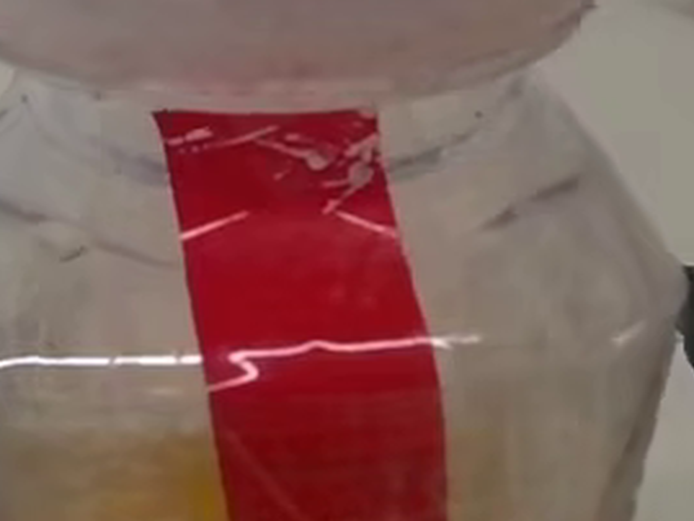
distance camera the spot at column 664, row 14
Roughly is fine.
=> 47 cm
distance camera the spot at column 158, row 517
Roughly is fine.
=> 7 cm
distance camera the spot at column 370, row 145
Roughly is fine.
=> 7 cm
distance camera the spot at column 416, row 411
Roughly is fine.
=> 6 cm
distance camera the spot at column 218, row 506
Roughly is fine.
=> 7 cm
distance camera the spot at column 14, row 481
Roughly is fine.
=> 7 cm
